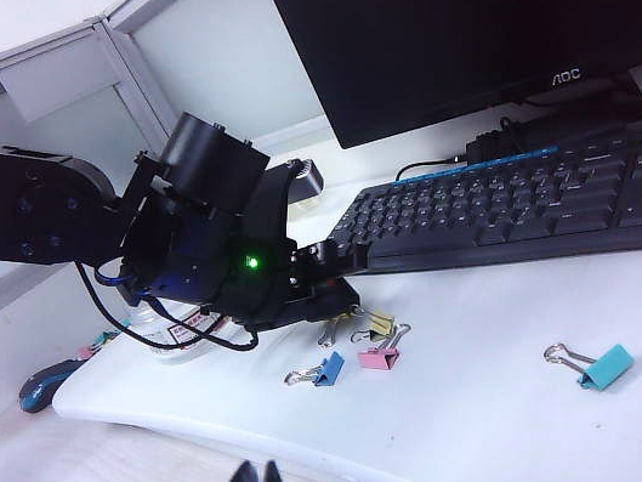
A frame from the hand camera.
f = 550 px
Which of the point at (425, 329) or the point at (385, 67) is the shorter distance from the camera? The point at (425, 329)
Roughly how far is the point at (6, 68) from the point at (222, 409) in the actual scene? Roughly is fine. Approximately 67 cm
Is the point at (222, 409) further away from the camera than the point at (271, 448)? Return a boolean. True
